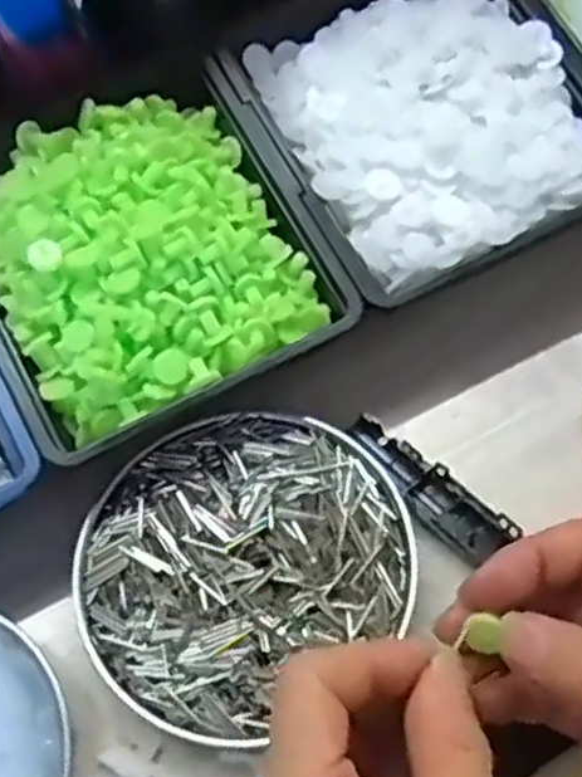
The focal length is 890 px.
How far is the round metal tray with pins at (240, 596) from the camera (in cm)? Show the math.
Opposite edges: (71, 581), (418, 581)
Physical size ≈ 14.1 cm
Size in the image = 418 - 71 = 347 px
Depth = focal length · physical size / size in the image = 890 · 14.1 / 347 = 36.2 cm
